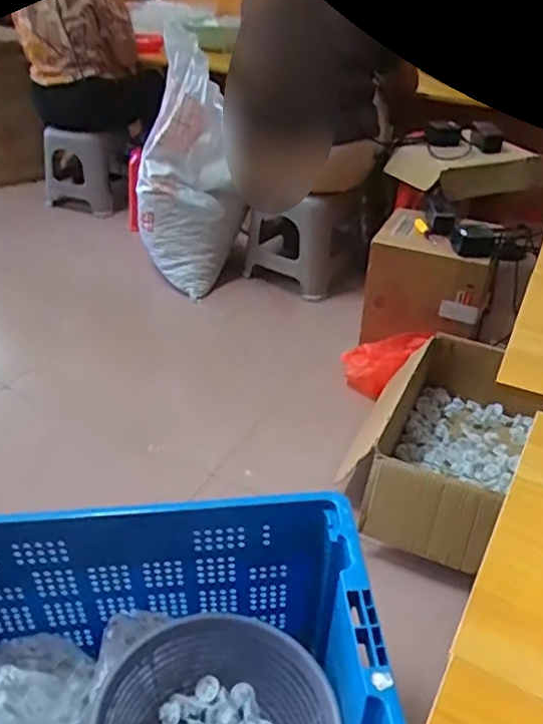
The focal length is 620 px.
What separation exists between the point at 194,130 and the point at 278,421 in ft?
3.093

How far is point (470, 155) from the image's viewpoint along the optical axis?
167.6 cm

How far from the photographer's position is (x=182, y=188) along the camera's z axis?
1795 mm

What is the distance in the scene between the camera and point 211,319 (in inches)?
75.71

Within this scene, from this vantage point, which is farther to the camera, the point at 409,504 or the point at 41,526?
the point at 409,504

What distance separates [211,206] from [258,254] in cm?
23.9

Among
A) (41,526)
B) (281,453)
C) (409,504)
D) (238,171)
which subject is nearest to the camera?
(41,526)

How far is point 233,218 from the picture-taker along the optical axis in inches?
77.23

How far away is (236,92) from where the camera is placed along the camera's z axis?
175.6cm

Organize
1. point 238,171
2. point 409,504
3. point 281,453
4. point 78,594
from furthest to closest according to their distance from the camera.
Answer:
point 281,453 → point 238,171 → point 409,504 → point 78,594

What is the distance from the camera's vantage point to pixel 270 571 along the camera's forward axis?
89.7 centimetres

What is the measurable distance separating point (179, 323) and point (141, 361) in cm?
16.2

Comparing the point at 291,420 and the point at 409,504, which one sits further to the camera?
the point at 291,420

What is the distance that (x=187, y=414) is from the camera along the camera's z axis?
1960 millimetres

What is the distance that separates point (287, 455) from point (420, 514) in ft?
3.373

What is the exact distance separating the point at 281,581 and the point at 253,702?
163 mm

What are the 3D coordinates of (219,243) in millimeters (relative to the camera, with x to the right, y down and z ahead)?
(-159, -361, 1889)

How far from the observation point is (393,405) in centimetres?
122.8

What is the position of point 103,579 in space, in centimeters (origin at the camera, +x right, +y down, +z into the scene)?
(-23.6, 30.6, 86.8)

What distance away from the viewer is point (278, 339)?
2038mm

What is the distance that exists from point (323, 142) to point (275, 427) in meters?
0.914

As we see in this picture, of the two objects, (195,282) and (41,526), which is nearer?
(41,526)

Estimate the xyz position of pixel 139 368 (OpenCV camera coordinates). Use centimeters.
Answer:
(-39.0, 1.9, 182.6)
